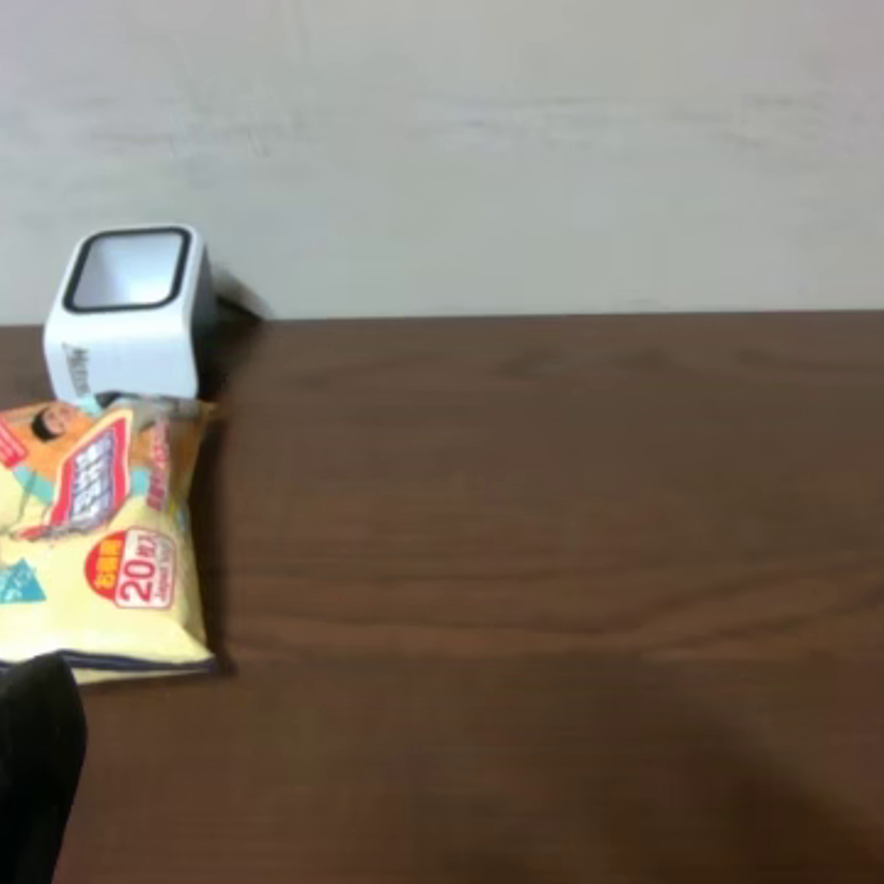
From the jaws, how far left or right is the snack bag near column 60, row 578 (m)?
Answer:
From here, 0.158 metres to the left.
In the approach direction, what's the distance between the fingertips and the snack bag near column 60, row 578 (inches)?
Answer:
Still 7.0 inches.
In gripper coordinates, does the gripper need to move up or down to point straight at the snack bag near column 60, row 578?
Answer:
The gripper should go down.
